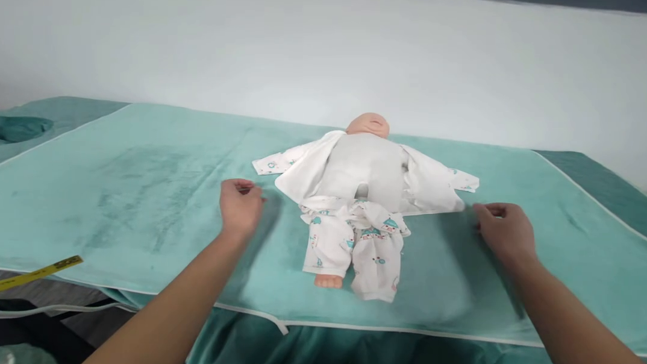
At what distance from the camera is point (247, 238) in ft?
0.940

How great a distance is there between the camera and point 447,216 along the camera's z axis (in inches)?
14.39

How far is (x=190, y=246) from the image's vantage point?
32.0cm

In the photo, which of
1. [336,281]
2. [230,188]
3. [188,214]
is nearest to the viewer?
[336,281]

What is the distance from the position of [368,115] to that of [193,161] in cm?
42.3

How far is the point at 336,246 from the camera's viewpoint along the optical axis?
0.265 meters

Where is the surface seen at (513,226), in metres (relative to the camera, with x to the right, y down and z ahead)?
(0.275, 0.086, 0.279)

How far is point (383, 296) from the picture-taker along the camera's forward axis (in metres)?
0.233

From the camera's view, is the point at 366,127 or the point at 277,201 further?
the point at 366,127

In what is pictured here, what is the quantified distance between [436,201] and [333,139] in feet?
0.874

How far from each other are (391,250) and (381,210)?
7.4 centimetres

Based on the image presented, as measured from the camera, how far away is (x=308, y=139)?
22.59 inches

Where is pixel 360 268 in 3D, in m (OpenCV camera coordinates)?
(0.047, 0.146, 0.248)

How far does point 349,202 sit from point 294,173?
0.609 ft

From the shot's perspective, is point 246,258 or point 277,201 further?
point 277,201

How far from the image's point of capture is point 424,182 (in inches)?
15.56

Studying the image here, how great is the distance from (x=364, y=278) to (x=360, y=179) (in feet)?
0.646

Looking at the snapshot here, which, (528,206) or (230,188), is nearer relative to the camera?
(230,188)

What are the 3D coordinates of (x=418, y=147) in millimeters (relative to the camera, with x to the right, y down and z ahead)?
(268, -129, 549)

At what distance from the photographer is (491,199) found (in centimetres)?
41.2

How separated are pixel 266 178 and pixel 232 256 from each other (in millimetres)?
229

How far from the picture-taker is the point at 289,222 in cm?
35.5

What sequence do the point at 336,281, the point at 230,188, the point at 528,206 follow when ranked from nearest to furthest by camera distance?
the point at 336,281 < the point at 230,188 < the point at 528,206
